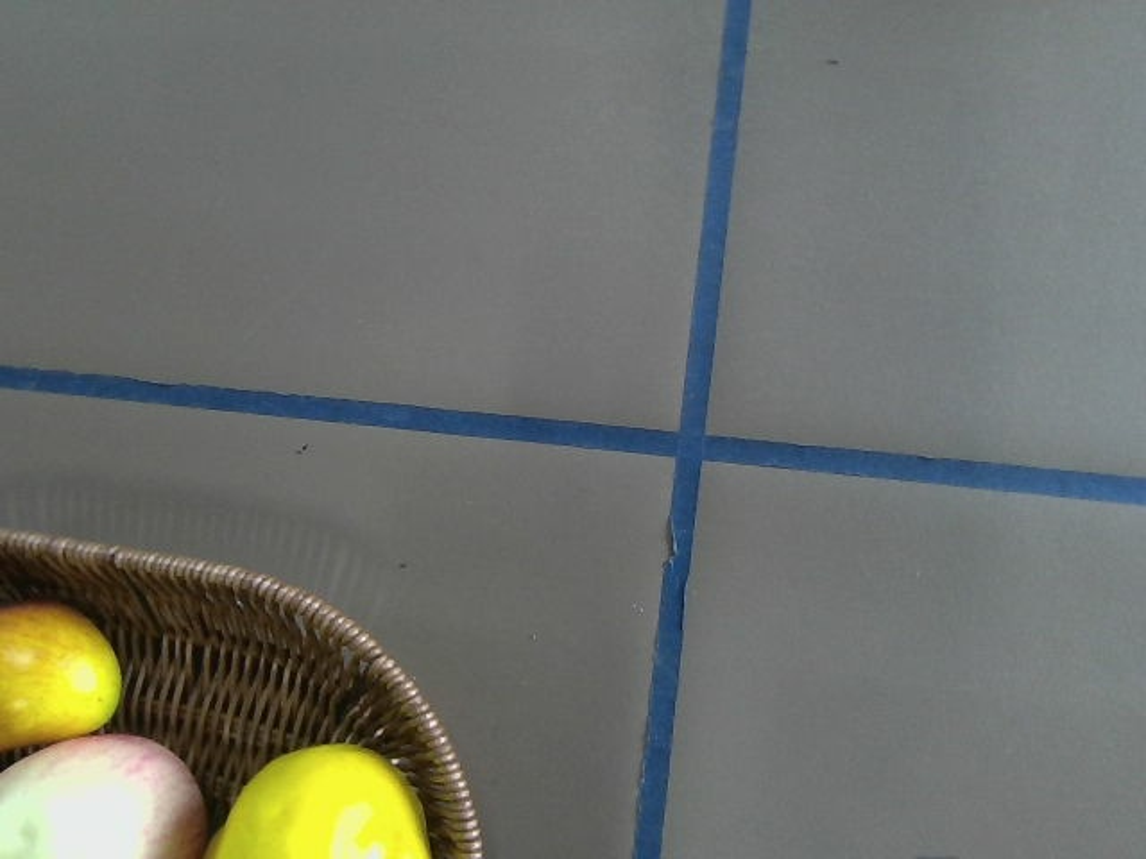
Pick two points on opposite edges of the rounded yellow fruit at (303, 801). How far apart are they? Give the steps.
Physical size ≈ 6.0 cm
Endpoints: (235, 801), (418, 801)
Size in the image = 418 - 235 = 183 px
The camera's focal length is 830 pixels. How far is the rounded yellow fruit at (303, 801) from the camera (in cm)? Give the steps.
Depth = focal length × physical size / size in the image = 830 × 6.0 / 183 = 27.2 cm
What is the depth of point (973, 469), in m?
0.312
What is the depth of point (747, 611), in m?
0.318
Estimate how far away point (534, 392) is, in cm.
33.5
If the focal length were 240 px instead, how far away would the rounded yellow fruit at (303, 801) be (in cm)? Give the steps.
Depth = focal length × physical size / size in the image = 240 × 6.0 / 183 = 7.9 cm
